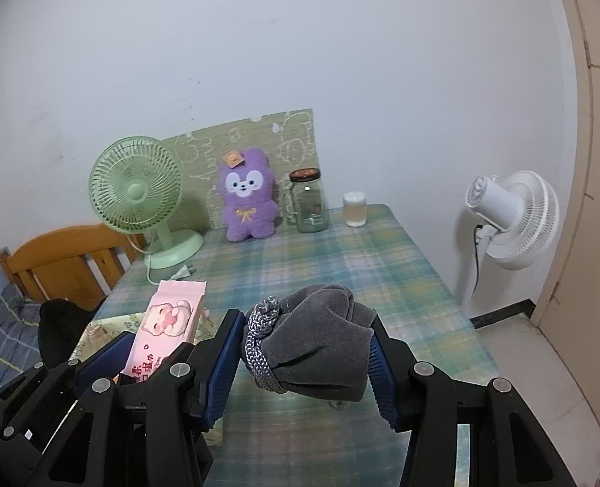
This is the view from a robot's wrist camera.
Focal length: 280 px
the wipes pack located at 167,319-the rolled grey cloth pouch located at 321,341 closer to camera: The rolled grey cloth pouch
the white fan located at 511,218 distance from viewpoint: 22.3 in
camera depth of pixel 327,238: 24.5 in
